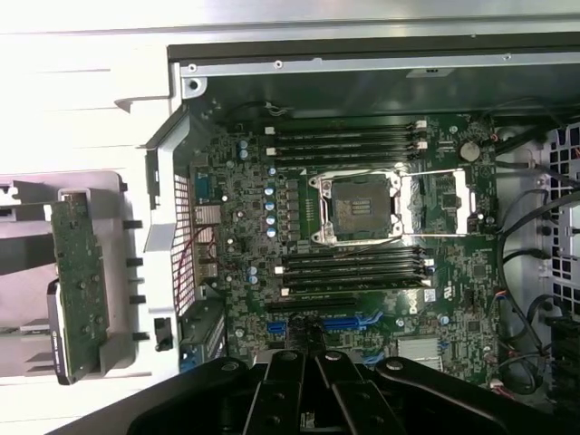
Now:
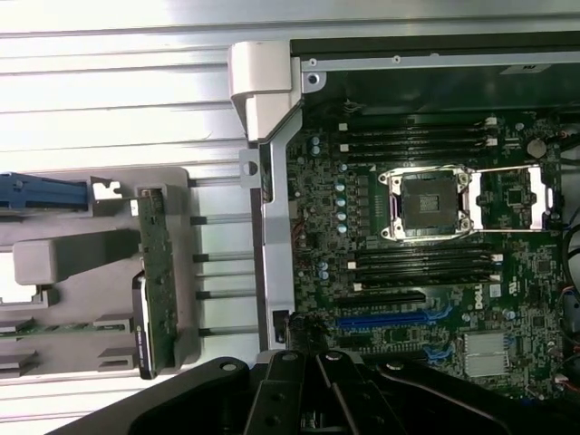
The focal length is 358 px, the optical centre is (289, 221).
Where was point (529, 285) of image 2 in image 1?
[465, 290]
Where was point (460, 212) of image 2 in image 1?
[393, 216]
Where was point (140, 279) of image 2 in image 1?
[57, 284]
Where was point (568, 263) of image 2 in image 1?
[503, 267]
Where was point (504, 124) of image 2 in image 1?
[438, 127]
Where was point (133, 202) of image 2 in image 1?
[46, 207]
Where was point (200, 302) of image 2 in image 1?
[134, 306]
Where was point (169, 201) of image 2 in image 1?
[95, 206]
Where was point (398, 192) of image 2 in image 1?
[328, 196]
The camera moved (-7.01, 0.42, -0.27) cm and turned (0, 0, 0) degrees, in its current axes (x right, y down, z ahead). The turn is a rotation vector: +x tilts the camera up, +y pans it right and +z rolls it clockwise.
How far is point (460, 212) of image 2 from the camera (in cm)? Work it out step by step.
Match in image 1: (393, 216)
Lens distortion: small
Corrected for the turn = (393, 216) rotated by (0, 0, 0) degrees = (393, 216)
Shift in x = 393 - 460 = -67 px
Pixels from centre = 393 - 289 = 104 px
Depth = (focal length * move right - pixels from centre * move ahead) / shift = (358 * (-7.01) - 104 * (-0.27)) / (-67) = (-2509.58 - (-28.08)) / (-67) = -2481.5 / (-67) = 37.0 cm
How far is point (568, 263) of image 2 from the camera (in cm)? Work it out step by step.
Match in image 1: (503, 267)
Lens distortion: small
Corrected for the turn = (503, 267) rotated by (0, 0, 0) degrees = (503, 267)
Shift in x = 503 - 568 = -65 px
Pixels from centre = 503 - 289 = 214 px
Depth = (focal length * move right - pixels from centre * move ahead) / shift = (358 * (-7.01) - 214 * (-0.27)) / (-65) = (-2509.58 - (-57.78)) / (-65) = -2451.8 / (-65) = 37.7 cm
